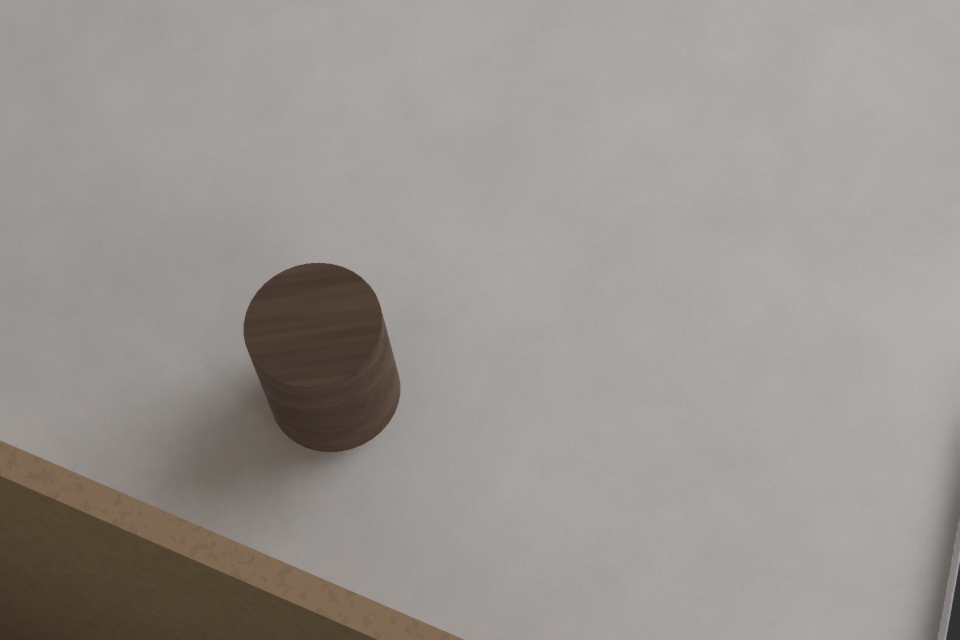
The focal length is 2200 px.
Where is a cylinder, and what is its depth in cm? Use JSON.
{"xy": [323, 356], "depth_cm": 61.4}
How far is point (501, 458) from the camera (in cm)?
64.3
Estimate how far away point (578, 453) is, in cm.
64.2
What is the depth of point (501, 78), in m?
0.705
